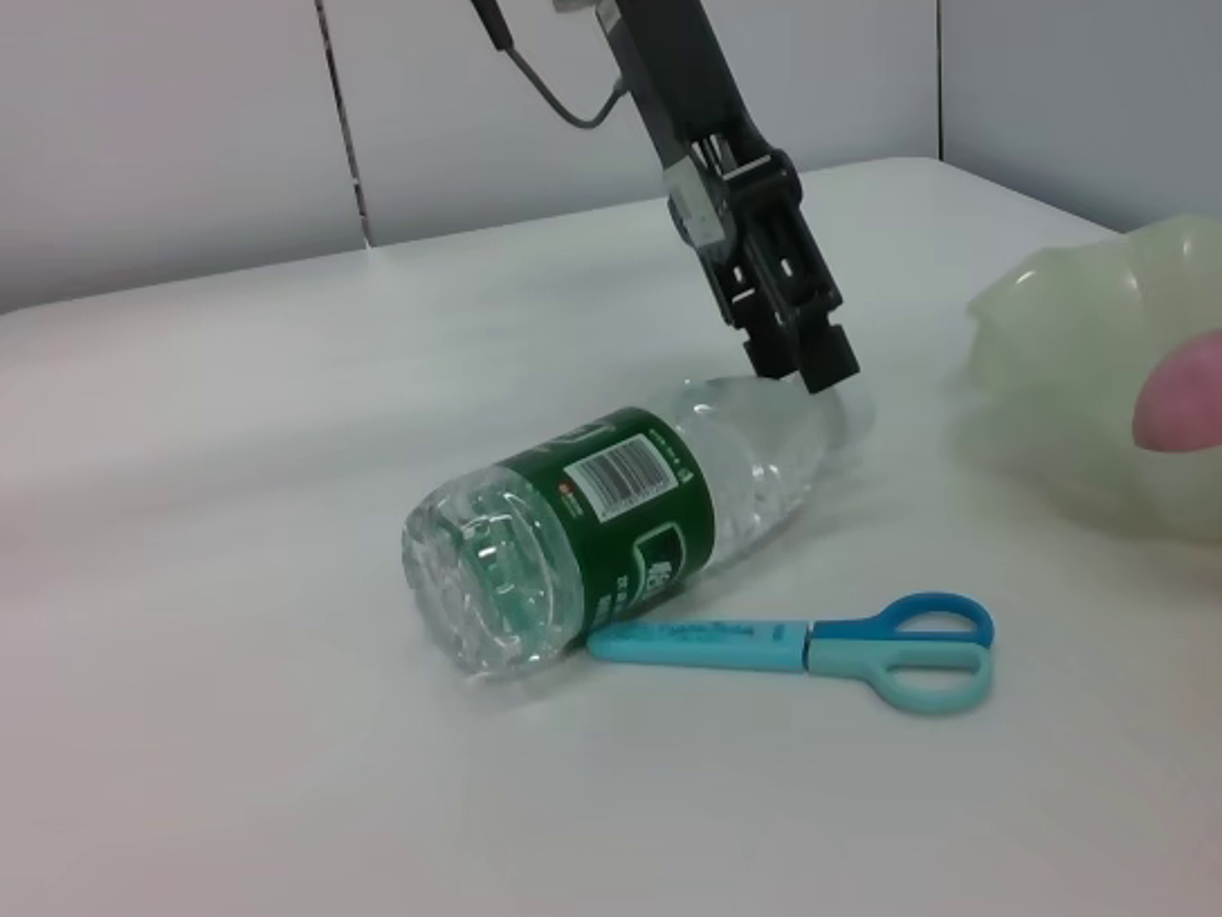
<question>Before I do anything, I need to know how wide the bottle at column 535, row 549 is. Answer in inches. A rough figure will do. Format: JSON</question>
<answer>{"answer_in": 2}</answer>
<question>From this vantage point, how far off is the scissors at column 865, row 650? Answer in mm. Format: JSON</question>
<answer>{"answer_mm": 405}</answer>
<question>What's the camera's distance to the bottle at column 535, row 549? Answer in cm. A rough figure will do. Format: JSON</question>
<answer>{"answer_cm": 39}</answer>
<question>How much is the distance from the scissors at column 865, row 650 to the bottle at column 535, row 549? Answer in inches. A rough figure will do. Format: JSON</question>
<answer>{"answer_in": 4}</answer>
